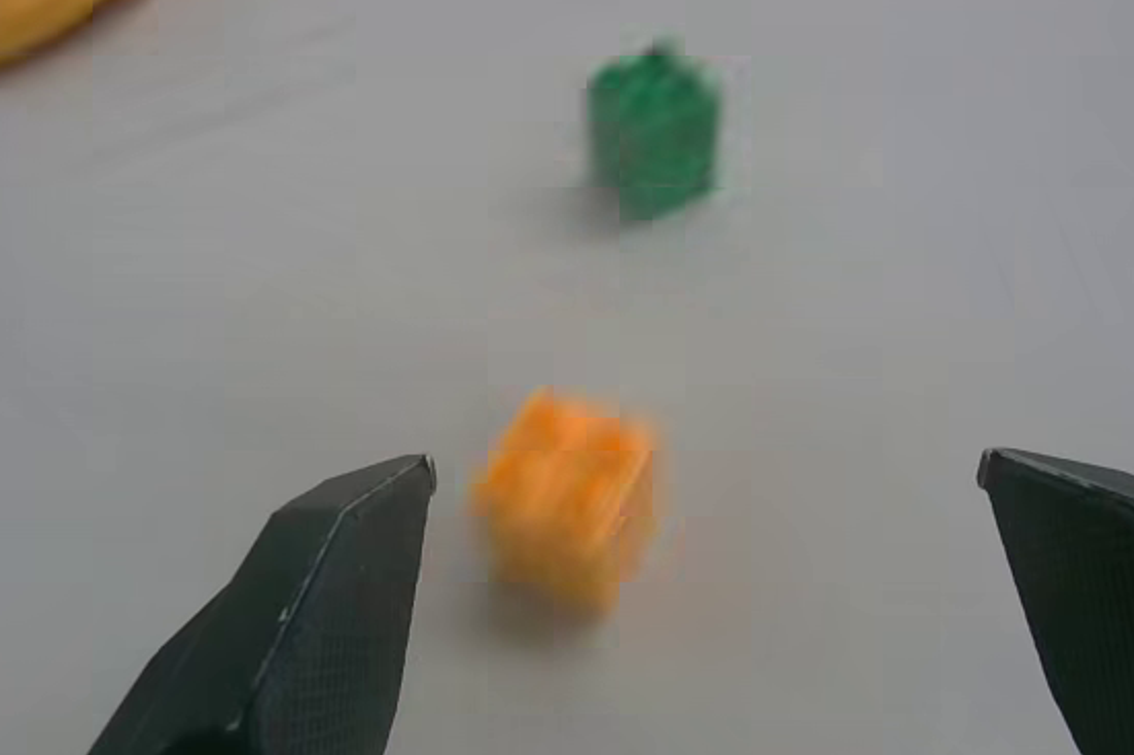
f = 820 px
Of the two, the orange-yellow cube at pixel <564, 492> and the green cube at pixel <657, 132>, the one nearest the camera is the orange-yellow cube.
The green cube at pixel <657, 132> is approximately 0.044 m in width.
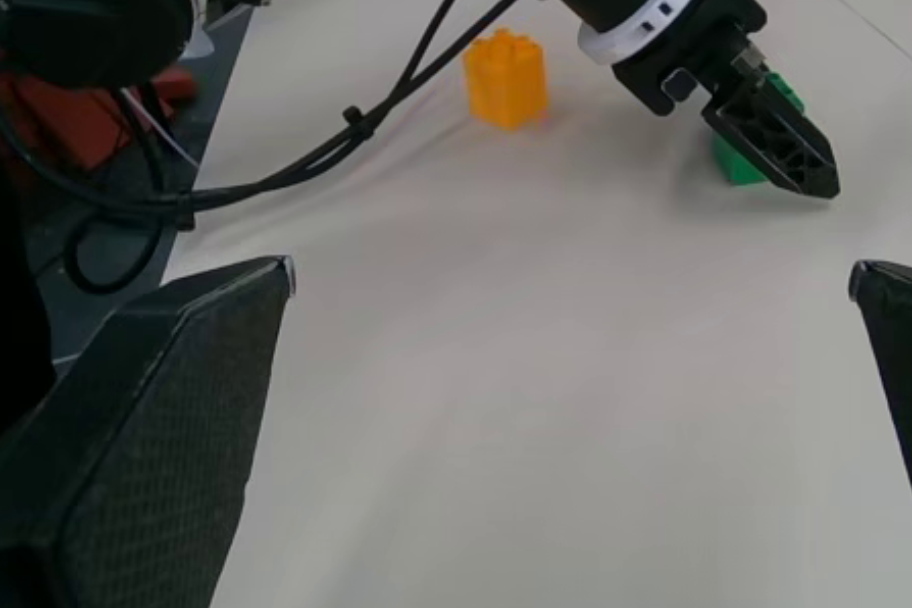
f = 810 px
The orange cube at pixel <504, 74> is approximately 0.041 m in width.
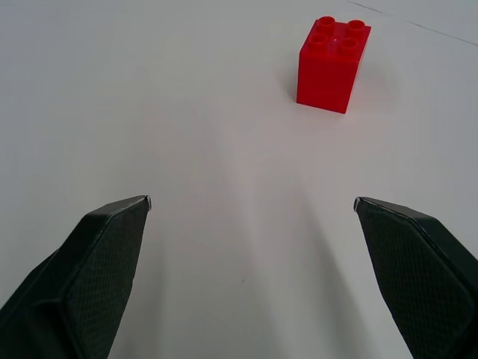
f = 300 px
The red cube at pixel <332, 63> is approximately 0.032 m in width.
